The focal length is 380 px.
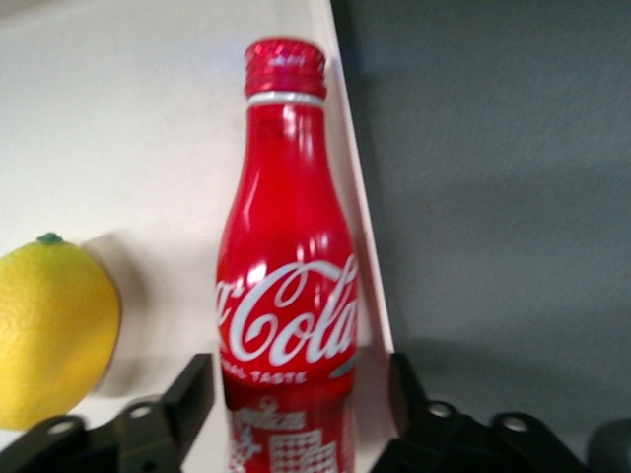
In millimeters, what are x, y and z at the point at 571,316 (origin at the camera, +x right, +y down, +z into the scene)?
(106, 34, 159)

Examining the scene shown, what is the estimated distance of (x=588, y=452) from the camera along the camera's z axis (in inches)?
6.49

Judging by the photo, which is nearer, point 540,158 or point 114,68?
point 540,158

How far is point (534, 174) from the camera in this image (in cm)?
15.6

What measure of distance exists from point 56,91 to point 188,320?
0.129 m

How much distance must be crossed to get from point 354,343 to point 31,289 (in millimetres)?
123

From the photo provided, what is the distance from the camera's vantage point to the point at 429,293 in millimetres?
167

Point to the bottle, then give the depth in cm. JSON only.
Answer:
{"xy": [289, 297], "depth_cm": 12.5}

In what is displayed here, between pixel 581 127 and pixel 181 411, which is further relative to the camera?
pixel 581 127

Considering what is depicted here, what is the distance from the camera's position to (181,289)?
18.2 cm

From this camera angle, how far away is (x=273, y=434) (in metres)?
0.131

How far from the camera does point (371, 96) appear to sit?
16.3cm

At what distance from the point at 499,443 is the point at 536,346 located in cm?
8.6

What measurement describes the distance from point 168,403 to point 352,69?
0.145 metres

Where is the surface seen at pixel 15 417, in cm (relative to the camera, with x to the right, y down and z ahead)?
(-11.6, 6.9, 14.4)

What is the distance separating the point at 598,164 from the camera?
15.2 cm

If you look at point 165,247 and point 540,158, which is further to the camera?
point 165,247

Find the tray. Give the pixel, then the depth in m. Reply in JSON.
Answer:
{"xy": [148, 117], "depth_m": 0.176}

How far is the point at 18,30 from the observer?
182 millimetres
